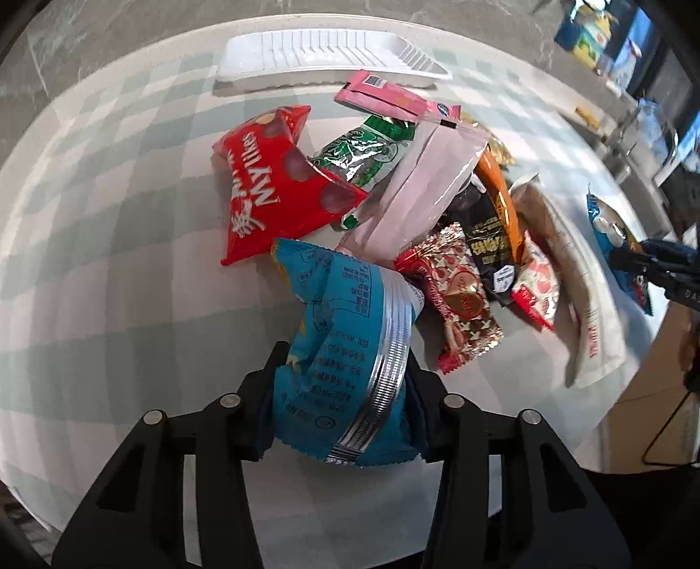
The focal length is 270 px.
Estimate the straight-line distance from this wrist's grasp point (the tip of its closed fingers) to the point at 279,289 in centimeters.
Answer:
4.7

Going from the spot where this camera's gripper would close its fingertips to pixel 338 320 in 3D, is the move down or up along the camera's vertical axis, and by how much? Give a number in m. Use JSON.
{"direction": "up", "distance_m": 0.024}

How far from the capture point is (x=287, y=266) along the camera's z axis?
0.348 ft

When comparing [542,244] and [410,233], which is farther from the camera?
[542,244]

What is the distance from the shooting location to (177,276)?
0.452 ft

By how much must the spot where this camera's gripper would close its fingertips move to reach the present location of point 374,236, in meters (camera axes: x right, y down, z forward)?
(0.017, -0.060, 0.013)

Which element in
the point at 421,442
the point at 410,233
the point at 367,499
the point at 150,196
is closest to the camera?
the point at 421,442

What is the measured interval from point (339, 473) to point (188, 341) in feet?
0.327

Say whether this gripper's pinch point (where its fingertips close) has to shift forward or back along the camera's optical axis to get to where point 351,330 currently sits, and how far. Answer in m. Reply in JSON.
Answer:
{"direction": "back", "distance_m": 0.049}

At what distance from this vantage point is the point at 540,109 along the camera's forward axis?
0.341 m

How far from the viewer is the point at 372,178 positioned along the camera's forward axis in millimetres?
150

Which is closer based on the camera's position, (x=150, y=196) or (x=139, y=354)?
(x=139, y=354)

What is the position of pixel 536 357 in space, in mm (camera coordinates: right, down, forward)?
(125, 48, 138)

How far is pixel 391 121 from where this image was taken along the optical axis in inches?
6.75

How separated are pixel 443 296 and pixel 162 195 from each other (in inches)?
7.80

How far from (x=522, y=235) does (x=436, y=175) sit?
100 millimetres

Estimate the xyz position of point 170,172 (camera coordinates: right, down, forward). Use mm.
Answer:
(-135, -87, 171)

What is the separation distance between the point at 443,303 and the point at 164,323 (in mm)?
148

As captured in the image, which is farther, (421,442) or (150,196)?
(150,196)

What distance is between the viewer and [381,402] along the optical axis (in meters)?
0.076

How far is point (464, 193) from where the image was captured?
0.145m

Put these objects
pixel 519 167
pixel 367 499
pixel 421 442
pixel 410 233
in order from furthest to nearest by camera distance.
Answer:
1. pixel 519 167
2. pixel 410 233
3. pixel 367 499
4. pixel 421 442

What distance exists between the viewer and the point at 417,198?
0.139m

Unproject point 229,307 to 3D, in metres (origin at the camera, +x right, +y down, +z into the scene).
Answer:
(-0.059, 0.012, 0.134)

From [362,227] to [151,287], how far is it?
131mm

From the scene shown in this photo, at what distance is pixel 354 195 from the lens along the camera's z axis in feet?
0.425

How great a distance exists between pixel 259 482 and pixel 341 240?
0.454 feet
